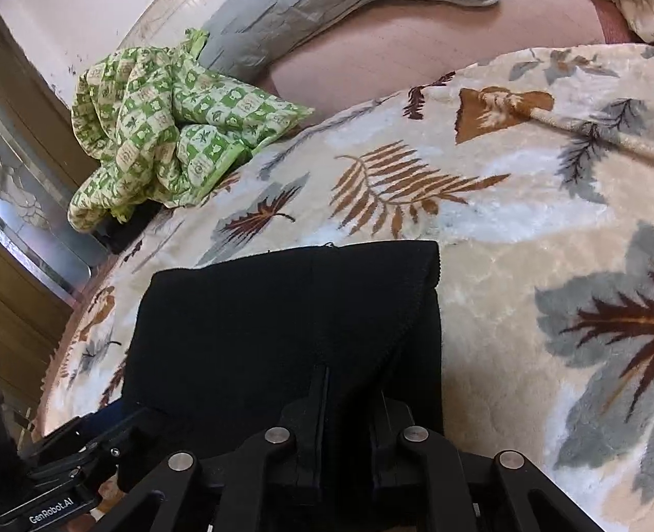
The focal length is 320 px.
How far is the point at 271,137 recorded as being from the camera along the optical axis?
50.2 cm

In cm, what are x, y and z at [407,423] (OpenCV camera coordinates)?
(2.3, 4.5, 8.1)

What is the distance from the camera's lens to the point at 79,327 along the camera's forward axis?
53.6 cm

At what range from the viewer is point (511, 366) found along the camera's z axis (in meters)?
0.12

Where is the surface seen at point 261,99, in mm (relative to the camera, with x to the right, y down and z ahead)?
(-116, -295, 496)

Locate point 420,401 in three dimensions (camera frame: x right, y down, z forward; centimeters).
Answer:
(4.0, 5.8, 12.3)

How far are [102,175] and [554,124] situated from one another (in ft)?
2.66

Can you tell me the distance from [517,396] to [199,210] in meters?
0.48

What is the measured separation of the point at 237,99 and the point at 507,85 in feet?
1.43

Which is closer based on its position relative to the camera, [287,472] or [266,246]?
[287,472]

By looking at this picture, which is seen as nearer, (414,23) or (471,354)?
(471,354)

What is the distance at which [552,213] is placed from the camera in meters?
0.16

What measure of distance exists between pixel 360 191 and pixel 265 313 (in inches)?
6.65

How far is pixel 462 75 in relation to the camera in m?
0.37

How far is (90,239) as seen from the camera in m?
1.01

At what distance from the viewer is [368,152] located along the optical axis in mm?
332

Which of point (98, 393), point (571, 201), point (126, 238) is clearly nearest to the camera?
point (571, 201)

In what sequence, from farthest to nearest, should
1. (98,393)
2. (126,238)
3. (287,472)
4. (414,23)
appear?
(126,238)
(414,23)
(98,393)
(287,472)

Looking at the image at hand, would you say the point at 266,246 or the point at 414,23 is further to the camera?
the point at 414,23

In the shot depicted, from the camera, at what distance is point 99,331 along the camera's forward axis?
429 millimetres

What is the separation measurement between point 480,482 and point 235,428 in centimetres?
11.8

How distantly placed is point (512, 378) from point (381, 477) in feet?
0.29

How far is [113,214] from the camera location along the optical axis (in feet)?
2.23
